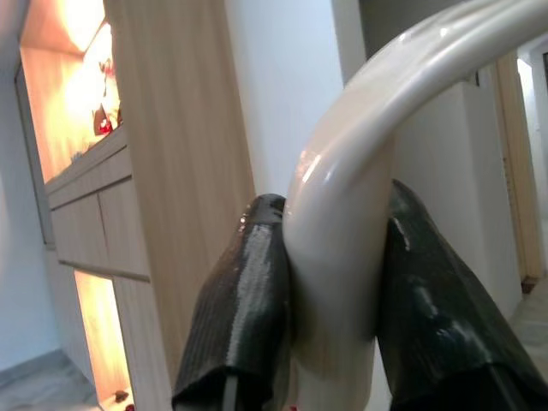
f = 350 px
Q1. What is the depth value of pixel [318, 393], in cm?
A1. about 8.3 centimetres

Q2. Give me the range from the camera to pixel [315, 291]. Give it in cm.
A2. about 6.7 centimetres

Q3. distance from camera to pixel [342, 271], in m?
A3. about 0.064 metres

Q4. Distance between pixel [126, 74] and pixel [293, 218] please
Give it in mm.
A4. about 1076 millimetres

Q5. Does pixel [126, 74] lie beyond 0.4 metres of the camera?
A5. yep

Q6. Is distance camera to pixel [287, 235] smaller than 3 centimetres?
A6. nope

